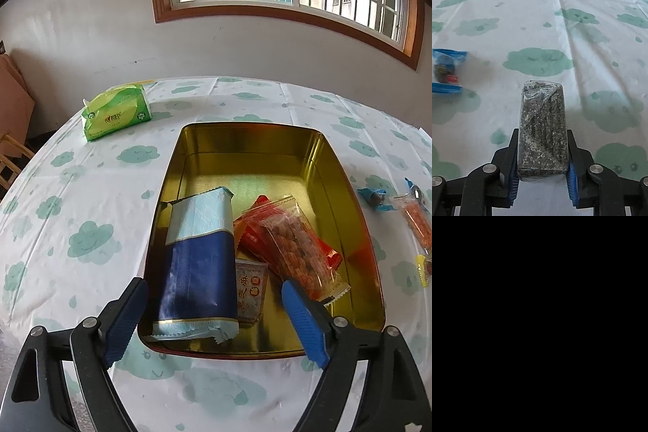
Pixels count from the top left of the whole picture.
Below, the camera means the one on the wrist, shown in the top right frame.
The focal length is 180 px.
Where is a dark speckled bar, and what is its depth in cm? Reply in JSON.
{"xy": [542, 126], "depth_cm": 9.7}
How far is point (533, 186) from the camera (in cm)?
11.2
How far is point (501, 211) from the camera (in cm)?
9.9
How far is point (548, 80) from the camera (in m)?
0.172
